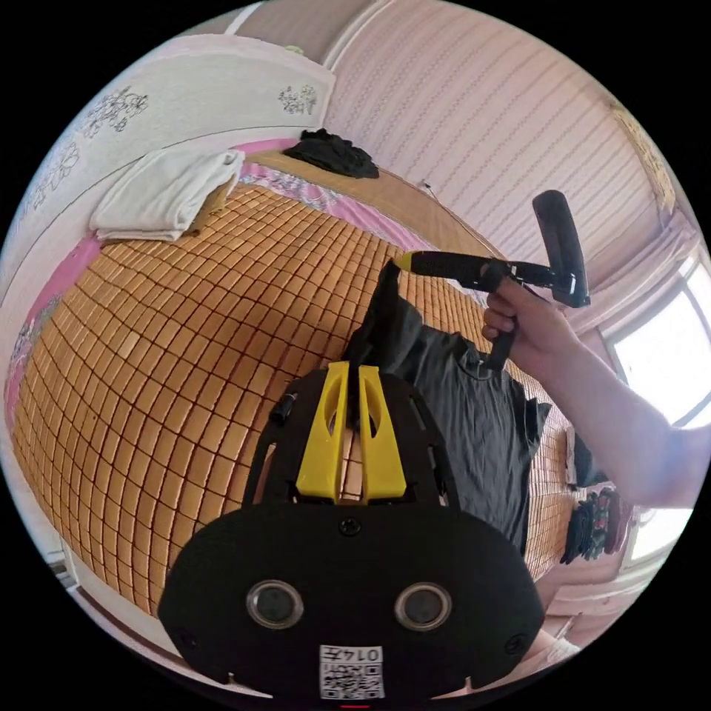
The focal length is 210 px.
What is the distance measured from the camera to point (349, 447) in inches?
10.03

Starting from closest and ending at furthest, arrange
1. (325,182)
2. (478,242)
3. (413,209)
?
(325,182), (413,209), (478,242)

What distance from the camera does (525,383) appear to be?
57.8 centimetres

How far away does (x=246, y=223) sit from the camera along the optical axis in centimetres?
34.8

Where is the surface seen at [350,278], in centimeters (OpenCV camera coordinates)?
(-1.7, -16.5, 39.6)

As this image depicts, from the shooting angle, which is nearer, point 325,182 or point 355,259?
point 355,259

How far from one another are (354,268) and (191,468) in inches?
17.23

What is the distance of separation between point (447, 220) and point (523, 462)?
128.3 centimetres

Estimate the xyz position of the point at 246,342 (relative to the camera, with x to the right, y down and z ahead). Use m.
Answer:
(-0.152, -0.026, 0.257)

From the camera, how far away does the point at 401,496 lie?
0.06 metres

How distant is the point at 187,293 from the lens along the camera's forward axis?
0.24 metres

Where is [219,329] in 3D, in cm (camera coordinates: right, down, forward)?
(-19.0, -4.5, 24.6)

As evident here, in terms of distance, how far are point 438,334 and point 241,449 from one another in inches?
16.17

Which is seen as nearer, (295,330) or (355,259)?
(295,330)

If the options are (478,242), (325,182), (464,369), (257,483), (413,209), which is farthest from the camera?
(478,242)

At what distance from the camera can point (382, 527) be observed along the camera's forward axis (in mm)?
45

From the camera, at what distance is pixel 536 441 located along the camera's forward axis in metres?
0.46

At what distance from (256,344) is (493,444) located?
49.6cm

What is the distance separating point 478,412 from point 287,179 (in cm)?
88.6

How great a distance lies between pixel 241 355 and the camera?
0.809 ft

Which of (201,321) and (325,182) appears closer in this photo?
(201,321)

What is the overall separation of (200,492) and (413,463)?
0.785 feet

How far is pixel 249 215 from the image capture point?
0.36 m
